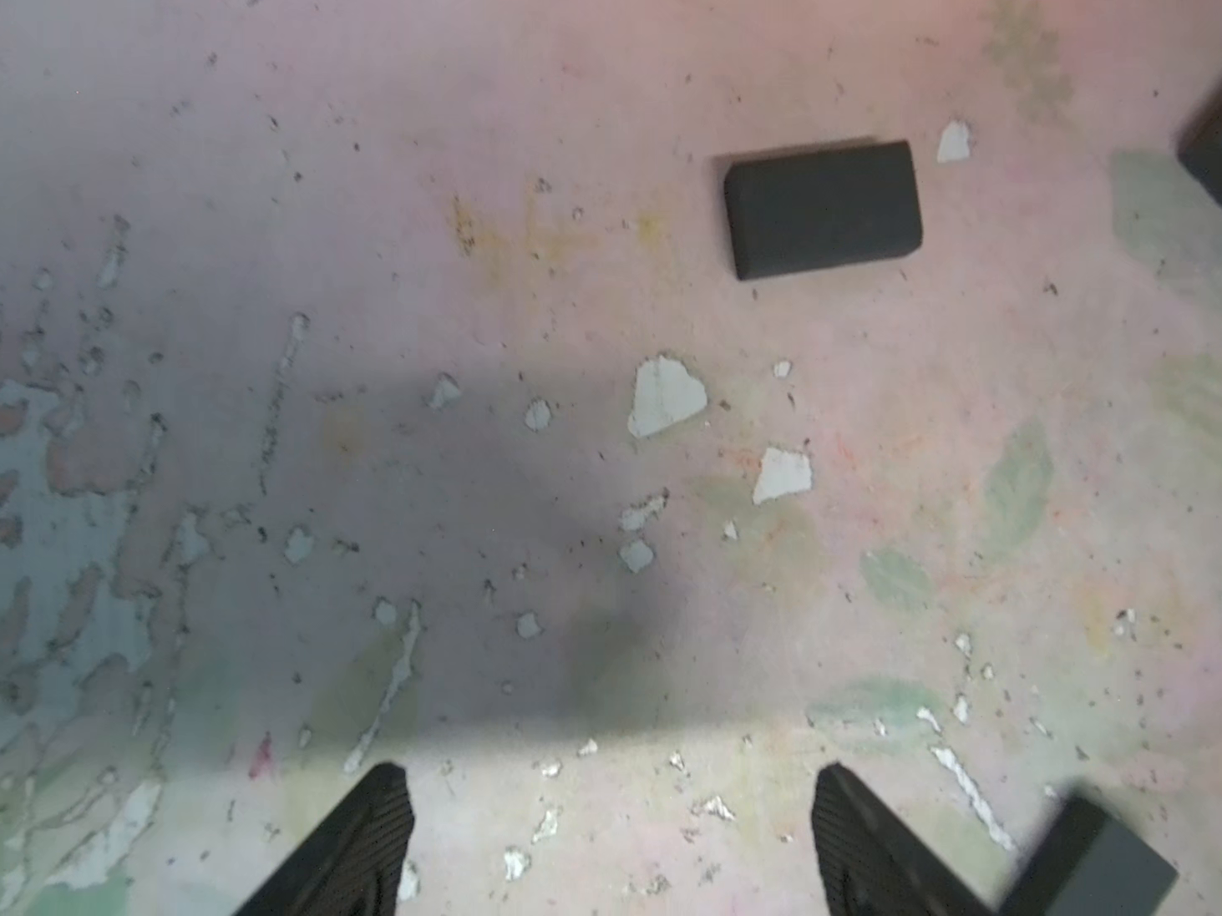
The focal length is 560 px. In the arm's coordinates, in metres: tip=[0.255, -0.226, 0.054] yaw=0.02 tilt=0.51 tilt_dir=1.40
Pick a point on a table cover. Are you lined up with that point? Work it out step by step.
Table cover: at (90, 174)
Spot straight below the gripper: (600, 669)
Offset right in the image ≈ -0.117 m
Offset up in the image ≈ 0.108 m
Image right, in the arm's axes = (cos(yaw), sin(yaw)) = (cos(0.02), sin(0.02)) = (1.000, 0.020)
Image up, in the arm's axes = (-sin(yaw), cos(yaw)) = (-0.020, 1.000)
Move = offset right × image right + offset up × image up = -0.117 × (1.000, 0.020) + 0.108 × (-0.020, 1.000) = (-0.119, 0.106) m
New position = tip + move = (0.255, -0.226) + (-0.119, 0.106) = (0.136, -0.120) m
Distance to move = √((-0.119)² + 0.106²) = 0.159 m
Lined up (within 0.02 m)? 0.159 ≥ 0.02, so no
